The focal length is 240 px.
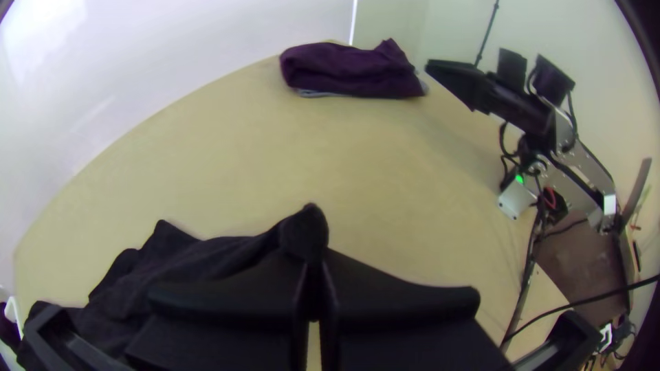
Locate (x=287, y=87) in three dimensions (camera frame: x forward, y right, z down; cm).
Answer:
(48.9, -5.8, -22.7)

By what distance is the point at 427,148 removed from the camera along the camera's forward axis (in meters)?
0.40

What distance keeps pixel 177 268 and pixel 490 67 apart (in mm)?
1991

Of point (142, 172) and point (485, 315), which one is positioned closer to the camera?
point (485, 315)

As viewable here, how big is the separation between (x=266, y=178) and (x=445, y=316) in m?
0.32

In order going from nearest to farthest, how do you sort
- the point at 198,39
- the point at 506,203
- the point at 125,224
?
the point at 125,224 < the point at 506,203 < the point at 198,39

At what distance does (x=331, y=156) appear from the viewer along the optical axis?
0.37m

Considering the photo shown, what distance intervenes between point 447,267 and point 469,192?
15.3 centimetres

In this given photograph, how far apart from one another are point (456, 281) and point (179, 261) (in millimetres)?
350

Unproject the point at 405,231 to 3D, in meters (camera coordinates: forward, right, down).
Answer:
(0.298, 0.124, 0.055)

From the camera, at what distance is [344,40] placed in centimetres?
92.3

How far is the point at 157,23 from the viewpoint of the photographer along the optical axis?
1.237 feet

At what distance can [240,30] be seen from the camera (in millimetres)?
566

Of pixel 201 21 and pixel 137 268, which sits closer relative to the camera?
pixel 137 268

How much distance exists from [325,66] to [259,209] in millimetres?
325

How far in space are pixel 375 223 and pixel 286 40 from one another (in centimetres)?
72.3

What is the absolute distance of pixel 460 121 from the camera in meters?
0.46

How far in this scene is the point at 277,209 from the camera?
0.31 meters

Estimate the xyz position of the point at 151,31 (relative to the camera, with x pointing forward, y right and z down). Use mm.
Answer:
(379, -396, -387)

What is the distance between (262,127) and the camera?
0.41m

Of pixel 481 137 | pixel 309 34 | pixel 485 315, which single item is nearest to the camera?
pixel 485 315

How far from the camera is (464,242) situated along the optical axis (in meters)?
0.29
